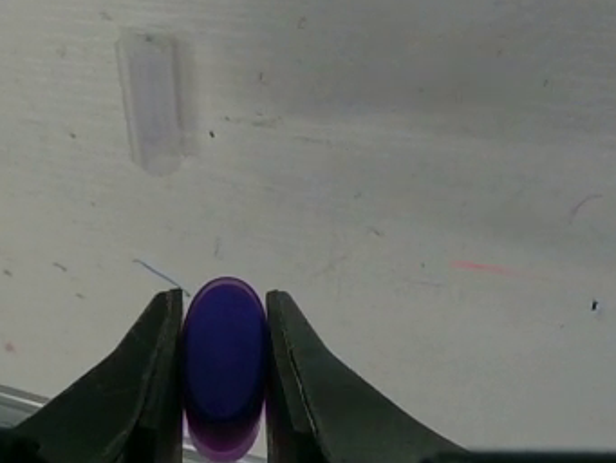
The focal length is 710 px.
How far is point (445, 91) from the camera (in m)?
0.159
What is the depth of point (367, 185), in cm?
18.7
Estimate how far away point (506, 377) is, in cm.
22.8
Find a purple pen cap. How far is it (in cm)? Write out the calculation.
Pixel: (226, 326)
Opposite edges: (224, 277), (224, 460)
Size in pixels = 460 - 277 = 183 px
Real size: about 3.2 cm
Distance from the camera = focal length * real size / size in pixels = 710 * 3.2 / 183 = 12.4 cm
